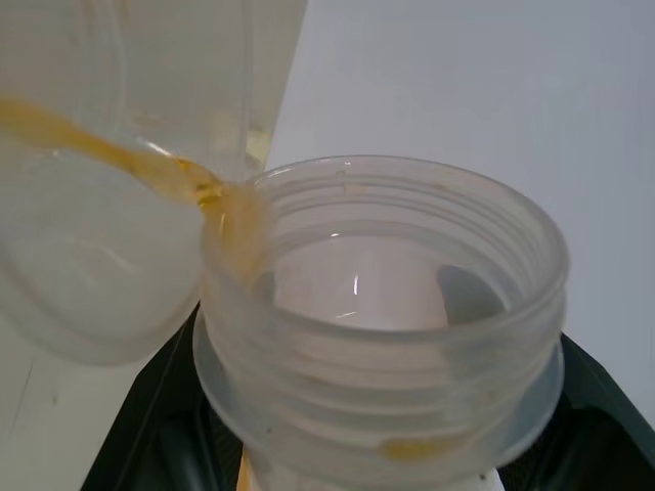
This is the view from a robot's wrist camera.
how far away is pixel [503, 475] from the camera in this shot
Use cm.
7.3cm

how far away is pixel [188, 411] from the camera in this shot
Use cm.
6.4cm

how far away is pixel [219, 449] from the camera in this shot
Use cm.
6.8cm

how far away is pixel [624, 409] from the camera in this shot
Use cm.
6.4cm

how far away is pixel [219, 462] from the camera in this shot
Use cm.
6.8cm

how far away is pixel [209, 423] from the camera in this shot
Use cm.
6.6cm

